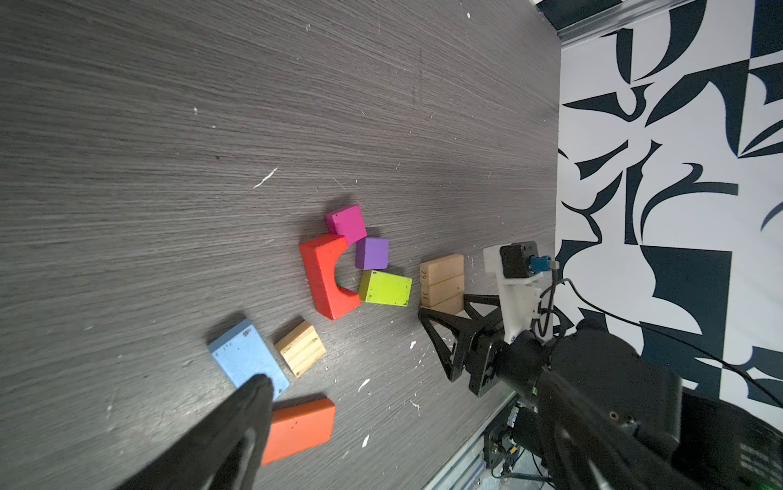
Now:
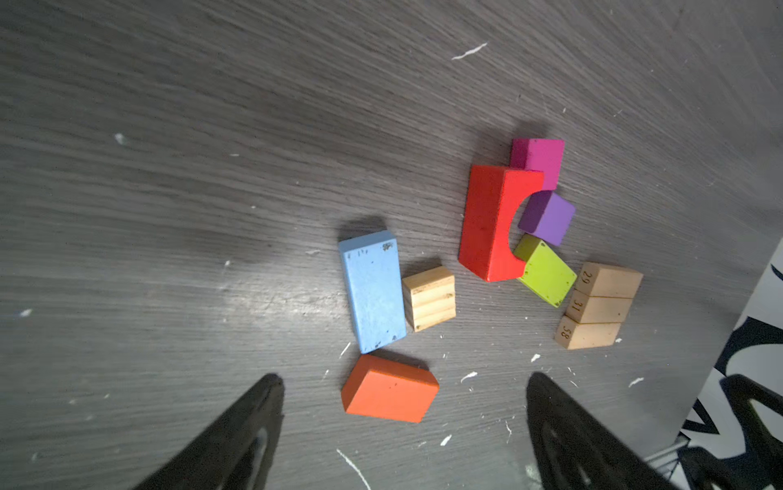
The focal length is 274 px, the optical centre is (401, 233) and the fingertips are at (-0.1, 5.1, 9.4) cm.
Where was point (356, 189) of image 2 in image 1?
[208, 302]
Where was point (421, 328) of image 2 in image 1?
[301, 373]
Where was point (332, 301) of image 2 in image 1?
[219, 389]
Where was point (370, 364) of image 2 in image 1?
[270, 419]
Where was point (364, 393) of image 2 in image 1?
[272, 442]
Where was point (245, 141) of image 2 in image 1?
[95, 314]
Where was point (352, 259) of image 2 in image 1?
[220, 354]
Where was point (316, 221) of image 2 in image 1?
[181, 340]
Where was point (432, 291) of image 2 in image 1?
[298, 344]
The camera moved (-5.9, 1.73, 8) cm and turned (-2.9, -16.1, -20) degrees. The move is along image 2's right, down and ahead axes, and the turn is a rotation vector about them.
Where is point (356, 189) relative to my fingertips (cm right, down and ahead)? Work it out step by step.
Same point in image 1: (208, 302)
Lens distortion: small
Corrected for the turn = (208, 302) rotated by (2.9, 16.1, 20) degrees = (298, 231)
Parallax in x = 298 - 356 = -58 px
Pixels from centre = 298 - 401 = -103 px
Depth = (focal length × move right - pixels from centre × move ahead) / parallax = (274 × (-5.9) - (-103) × 8) / (-58) = (-1616.6 - (-824)) / (-58) = -792.6 / (-58) = 13.7 cm
Right of the camera = (x - centre x) × depth / focal length = (356 - 401) × 13.7 / 274 = -2.2 cm
Down from the camera = (y - centre y) × depth / focal length = (189 - 233) × 13.7 / 274 = -2.2 cm
From the fingertips = (right, down, depth) - fingertips = (-2.2, -2.2, 13.7) - (-0.1, 5.1, 9.4) = (-2.1, -7.3, 4.3) cm
Is that point where the fingertips would close? no
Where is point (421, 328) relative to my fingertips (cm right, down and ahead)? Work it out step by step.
Same point in image 1: (301, 373)
Lens distortion: small
Corrected for the turn = (301, 373) rotated by (2.9, 16.1, 20) degrees = (347, 321)
Parallax in x = 347 - 421 = -74 px
Pixels from centre = 347 - 401 = -54 px
Depth = (focal length × move right - pixels from centre × move ahead) / parallax = (274 × (-5.9) - (-54) × 8) / (-74) = (-1616.6 - (-432)) / (-74) = -1184.6 / (-74) = 16.0 cm
Right of the camera ≈ 1.2 cm
Down from the camera ≈ 5.2 cm
From the fingertips = (right, down, depth) - fingertips = (1.2, 5.2, 16.0) - (-0.1, 5.1, 9.4) = (1.3, 0.1, 6.6) cm
Is that point where the fingertips would close? no
